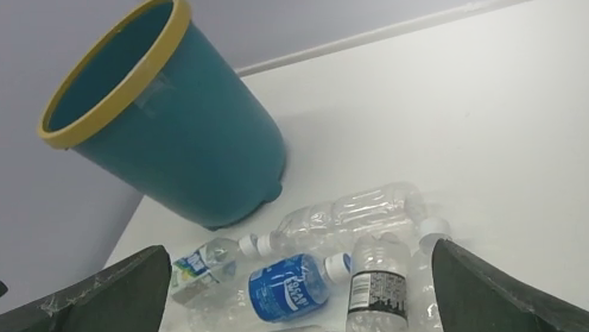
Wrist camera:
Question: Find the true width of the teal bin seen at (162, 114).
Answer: 204 millimetres

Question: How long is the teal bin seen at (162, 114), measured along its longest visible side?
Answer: 327 millimetres

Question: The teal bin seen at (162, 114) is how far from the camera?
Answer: 535 millimetres

